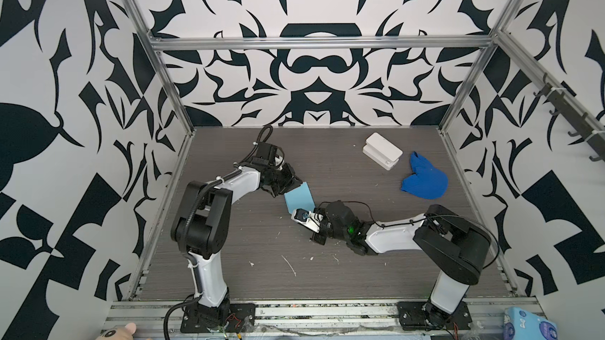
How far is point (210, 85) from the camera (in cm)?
110.6
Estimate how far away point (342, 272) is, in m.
0.84
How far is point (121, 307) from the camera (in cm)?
78.7
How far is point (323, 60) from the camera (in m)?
1.03
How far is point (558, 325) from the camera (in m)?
0.70
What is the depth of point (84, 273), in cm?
67.6
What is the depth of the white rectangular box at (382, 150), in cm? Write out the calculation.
Opposite edges: (365, 139), (398, 162)
Real span ≈ 15.7 cm
Span in pixels = √((398 − 365)² + (162 − 139)²) = 40 px
Focal length ≈ 270 px
Depth = focal length × real span ÷ span in pixels = 270 × 15.7 ÷ 40 = 106.0 cm
